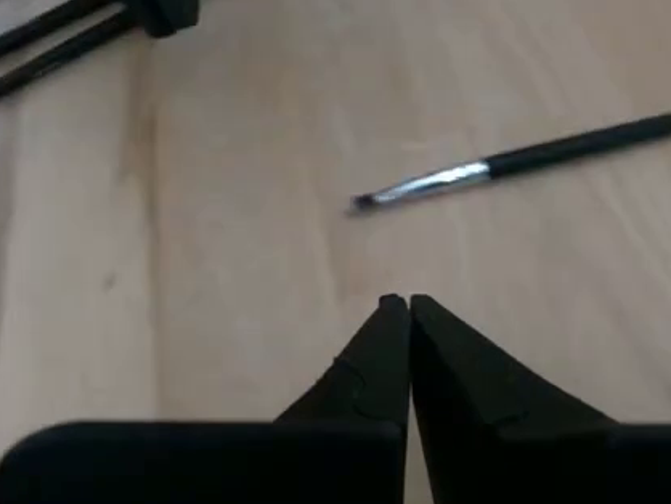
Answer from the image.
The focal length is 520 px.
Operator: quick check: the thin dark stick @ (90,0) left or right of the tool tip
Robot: That's left.
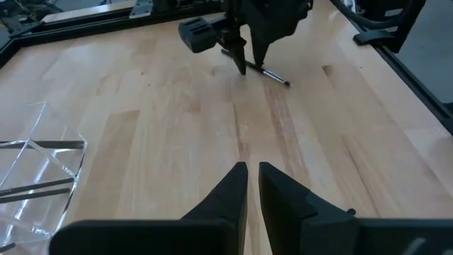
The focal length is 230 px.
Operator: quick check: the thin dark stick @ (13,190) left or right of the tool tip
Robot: That's left.
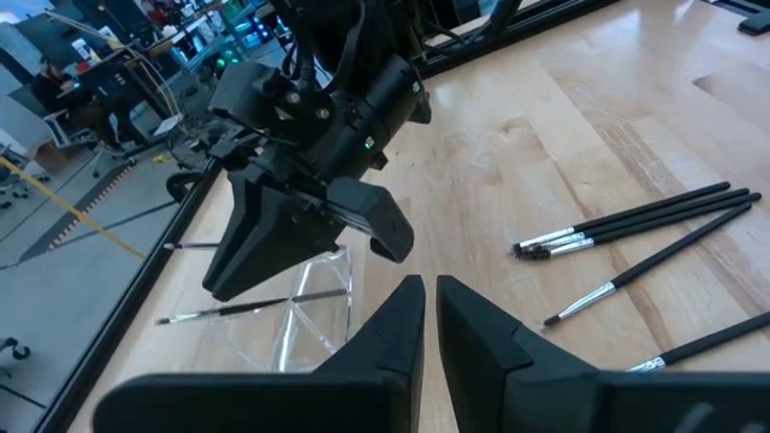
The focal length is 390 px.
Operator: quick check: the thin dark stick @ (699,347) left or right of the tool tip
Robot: That's right.
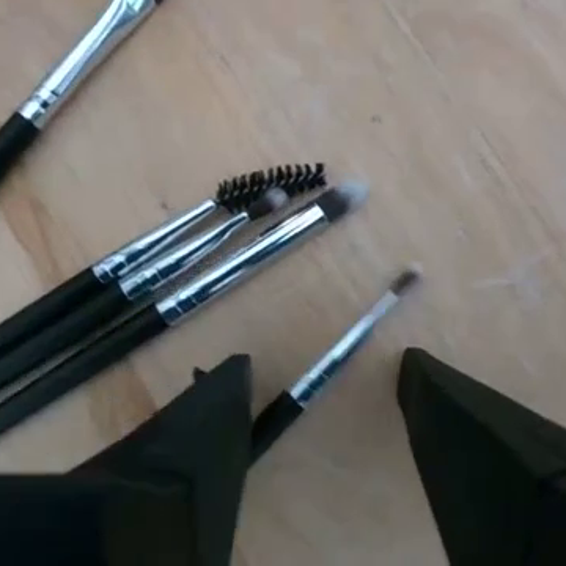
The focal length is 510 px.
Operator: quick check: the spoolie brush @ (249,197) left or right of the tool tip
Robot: That's left.
